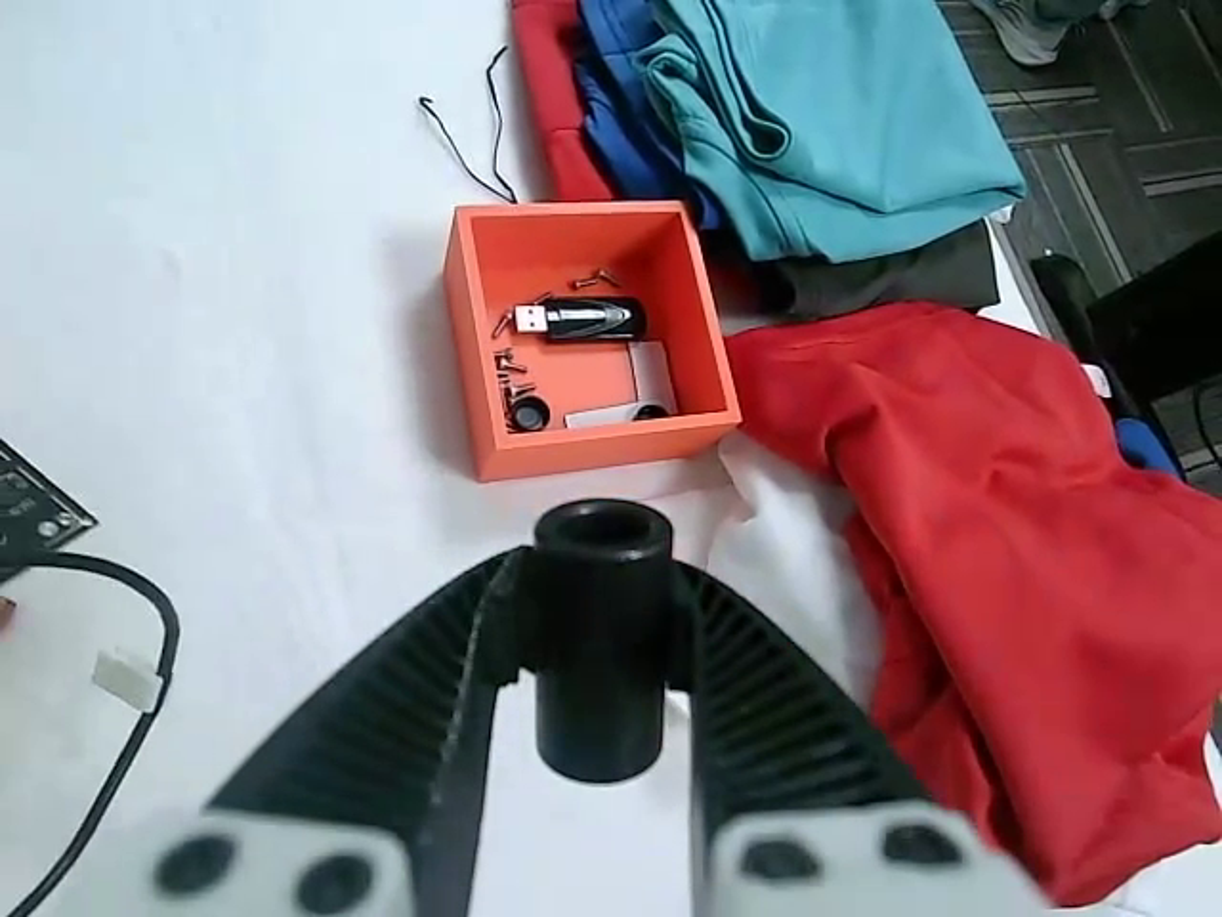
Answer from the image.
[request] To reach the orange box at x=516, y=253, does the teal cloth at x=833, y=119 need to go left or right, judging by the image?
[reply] left
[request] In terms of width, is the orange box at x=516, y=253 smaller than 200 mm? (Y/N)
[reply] Y
